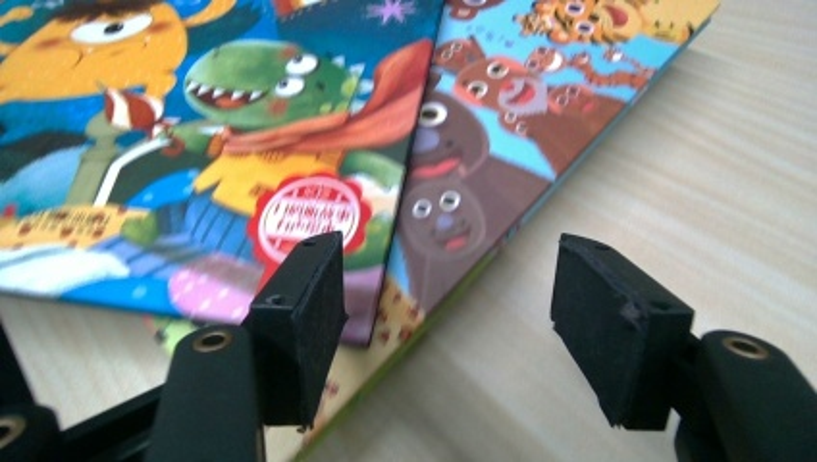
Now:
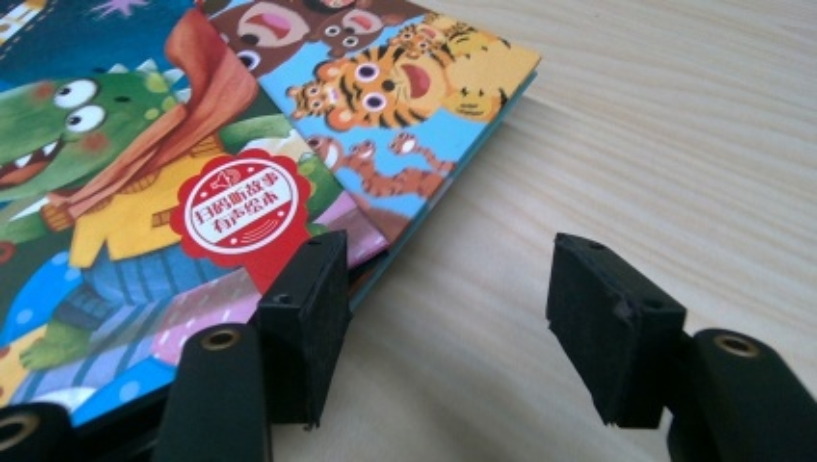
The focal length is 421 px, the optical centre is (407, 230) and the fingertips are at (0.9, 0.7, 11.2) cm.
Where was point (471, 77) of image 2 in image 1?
[661, 15]
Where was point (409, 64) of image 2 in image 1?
[608, 5]
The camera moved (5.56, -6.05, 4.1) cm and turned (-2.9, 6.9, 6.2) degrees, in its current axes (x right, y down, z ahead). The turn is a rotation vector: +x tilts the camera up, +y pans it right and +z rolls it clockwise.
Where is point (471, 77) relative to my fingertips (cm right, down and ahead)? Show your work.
Match in image 1: (661, 15)
Lens distortion: small
With the camera's turn undone = (661, 15) rotated by (2.9, -6.9, -6.2) degrees = (578, -22)
Shift in x = 578 − 471 = 107 px
Pixels from centre = 578 − 407 = 171 px
Depth = (focal length × move right − pixels from centre × move ahead) / shift = (421 × 5.56 − 171 × 4.1) / 107 = (2340.76 − 701.1) / 107 = 1639.66 / 107 = 15.3 cm
Right of the camera = (x − centre x) × depth / focal length = (471 − 407) × 15.3 / 421 = 2.3 cm
Down from the camera = (y − centre y) × depth / focal length = (77 − 230) × 15.3 / 421 = -5.6 cm
From the fingertips = (right, down, depth) − fingertips = (2.3, -5.6, 15.3) − (0.9, 0.7, 11.2) = (1.4, -6.3, 4.1) cm
Between the fingers? no
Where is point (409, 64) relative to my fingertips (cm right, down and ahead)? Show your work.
Match in image 1: (608, 5)
Lens distortion: small
With the camera's turn undone = (608, 5) rotated by (2.9, -6.9, -6.2) degrees = (528, -30)
Shift in x = 528 − 409 = 119 px
Pixels from centre = 528 − 407 = 121 px
Depth = (focal length × move right − pixels from centre × move ahead) / shift = (421 × 5.56 − 121 × 4.1) / 119 = (2340.76 − 496.1) / 119 = 1844.66 / 119 = 15.5 cm
Right of the camera = (x − centre x) × depth / focal length = (409 − 407) × 15.5 / 421 = 0.1 cm
Down from the camera = (y − centre y) × depth / focal length = (64 − 230) × 15.5 / 421 = -6.1 cm
From the fingertips = (right, down, depth) − fingertips = (0.1, -6.1, 15.5) − (0.9, 0.7, 11.2) = (-0.8, -6.8, 4.3) cm
Between the fingers? no
